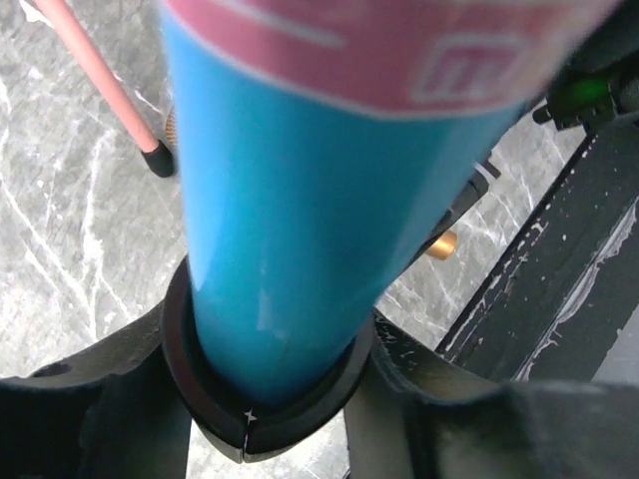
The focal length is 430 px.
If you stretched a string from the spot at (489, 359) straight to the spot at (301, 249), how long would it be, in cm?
Around 34.9 centimetres
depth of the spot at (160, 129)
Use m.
Around 0.332 metres
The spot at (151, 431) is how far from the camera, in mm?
Around 80 millimetres
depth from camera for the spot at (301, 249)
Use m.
Around 0.054 metres
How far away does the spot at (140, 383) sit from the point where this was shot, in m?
Around 0.075 metres
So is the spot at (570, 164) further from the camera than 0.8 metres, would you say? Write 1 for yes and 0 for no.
0
